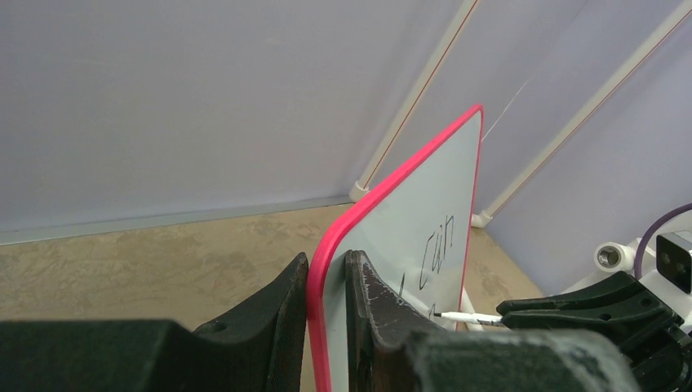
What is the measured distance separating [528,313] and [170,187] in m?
0.51

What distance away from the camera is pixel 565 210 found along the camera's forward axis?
832 millimetres

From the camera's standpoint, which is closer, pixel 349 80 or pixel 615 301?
pixel 615 301

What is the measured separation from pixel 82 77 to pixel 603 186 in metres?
0.94

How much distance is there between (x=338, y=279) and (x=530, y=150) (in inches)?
33.70

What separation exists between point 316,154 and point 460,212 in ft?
1.28

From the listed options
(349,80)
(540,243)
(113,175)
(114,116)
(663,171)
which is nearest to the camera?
(114,116)

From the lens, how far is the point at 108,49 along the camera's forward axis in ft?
1.23

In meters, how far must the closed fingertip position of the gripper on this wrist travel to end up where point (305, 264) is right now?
0.02

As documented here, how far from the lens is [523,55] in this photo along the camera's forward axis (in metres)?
0.76

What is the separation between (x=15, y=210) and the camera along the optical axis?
433 mm

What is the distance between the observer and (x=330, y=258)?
0.14 metres

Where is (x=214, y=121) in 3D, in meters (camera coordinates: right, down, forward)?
(-0.200, -0.113, 0.508)

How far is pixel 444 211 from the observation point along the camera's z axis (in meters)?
0.29

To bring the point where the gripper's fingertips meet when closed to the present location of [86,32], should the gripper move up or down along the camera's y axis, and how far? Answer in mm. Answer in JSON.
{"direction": "up", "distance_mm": 195}

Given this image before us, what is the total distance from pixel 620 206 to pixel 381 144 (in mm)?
534

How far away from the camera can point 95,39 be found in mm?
362

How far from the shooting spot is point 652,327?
28.3 cm

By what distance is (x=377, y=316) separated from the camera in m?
0.08

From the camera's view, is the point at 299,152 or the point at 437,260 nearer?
the point at 437,260

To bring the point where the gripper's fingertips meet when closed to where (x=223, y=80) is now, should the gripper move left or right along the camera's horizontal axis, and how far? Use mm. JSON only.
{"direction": "left", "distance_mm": 166}

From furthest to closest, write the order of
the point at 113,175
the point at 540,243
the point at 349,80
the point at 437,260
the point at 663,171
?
the point at 540,243
the point at 663,171
the point at 349,80
the point at 113,175
the point at 437,260

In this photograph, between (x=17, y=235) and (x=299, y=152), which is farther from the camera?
(x=299, y=152)

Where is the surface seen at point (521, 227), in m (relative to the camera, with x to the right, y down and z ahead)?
(0.448, 0.075, 0.923)

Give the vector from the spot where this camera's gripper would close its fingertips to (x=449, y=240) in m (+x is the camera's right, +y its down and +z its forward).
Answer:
(0.099, 0.014, 0.177)

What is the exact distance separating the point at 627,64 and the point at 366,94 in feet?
1.75

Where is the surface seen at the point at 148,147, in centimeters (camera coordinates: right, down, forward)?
(-27.8, -7.1, 47.7)
